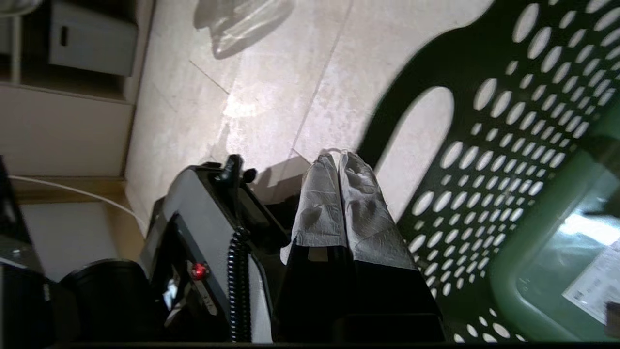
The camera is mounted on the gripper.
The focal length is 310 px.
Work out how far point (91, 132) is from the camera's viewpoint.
Point (91, 132) sits about 1.477 m away.

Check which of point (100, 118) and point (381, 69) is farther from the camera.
Point (100, 118) is the more distant one.

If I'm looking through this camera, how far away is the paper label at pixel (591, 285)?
0.341 m or so.

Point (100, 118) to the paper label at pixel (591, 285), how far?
Straight line: 1.768 m.

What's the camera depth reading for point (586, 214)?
The depth is 0.343 m.

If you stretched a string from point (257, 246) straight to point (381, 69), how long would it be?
Close to 0.361 m.

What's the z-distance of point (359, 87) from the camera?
Somewhere near 0.578 m.

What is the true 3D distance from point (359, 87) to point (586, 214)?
About 0.375 m.

